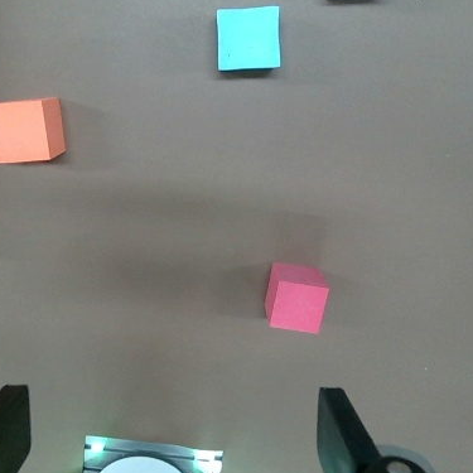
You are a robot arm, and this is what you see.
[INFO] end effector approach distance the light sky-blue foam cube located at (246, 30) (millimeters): 337
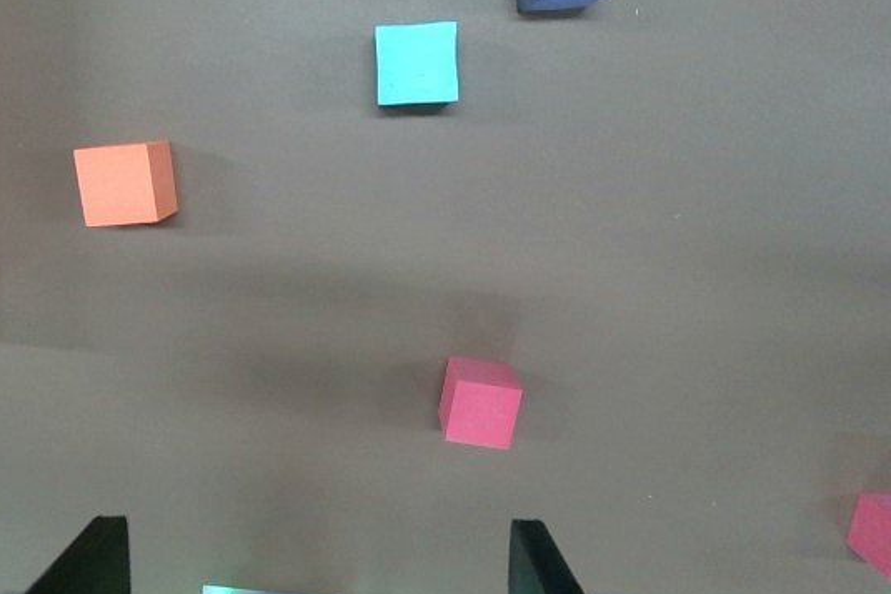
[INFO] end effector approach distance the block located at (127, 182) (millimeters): 359
